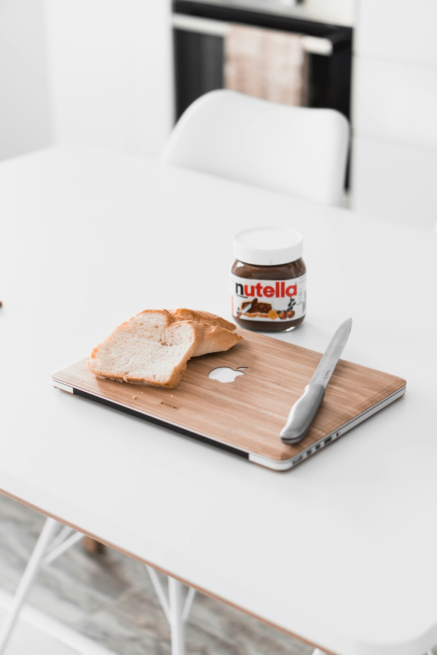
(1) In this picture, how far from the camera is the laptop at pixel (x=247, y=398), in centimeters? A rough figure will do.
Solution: roughly 135 centimeters
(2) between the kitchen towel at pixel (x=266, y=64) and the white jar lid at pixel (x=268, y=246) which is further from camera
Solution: the kitchen towel
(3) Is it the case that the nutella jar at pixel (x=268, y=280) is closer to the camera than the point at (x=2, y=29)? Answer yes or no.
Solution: yes
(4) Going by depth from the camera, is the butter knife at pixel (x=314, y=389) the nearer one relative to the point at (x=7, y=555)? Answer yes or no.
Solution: yes
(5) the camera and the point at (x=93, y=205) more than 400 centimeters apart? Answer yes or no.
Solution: no
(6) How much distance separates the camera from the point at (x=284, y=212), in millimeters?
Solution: roughly 1970 millimeters
